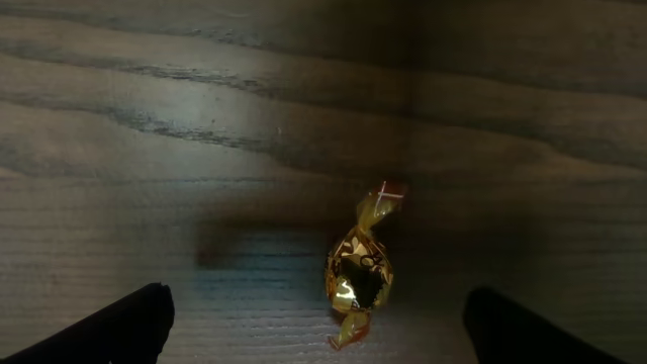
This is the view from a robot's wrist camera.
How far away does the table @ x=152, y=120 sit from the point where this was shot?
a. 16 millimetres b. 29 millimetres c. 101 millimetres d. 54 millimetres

c.

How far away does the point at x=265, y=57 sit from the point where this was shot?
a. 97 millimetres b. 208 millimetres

a.

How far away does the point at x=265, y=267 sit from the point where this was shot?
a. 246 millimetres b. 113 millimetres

b.

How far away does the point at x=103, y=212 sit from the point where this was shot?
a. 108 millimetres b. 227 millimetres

a.

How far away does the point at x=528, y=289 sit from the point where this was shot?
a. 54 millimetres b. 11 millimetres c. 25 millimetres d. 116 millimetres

d.

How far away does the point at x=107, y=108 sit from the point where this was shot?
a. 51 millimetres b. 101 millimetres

b.

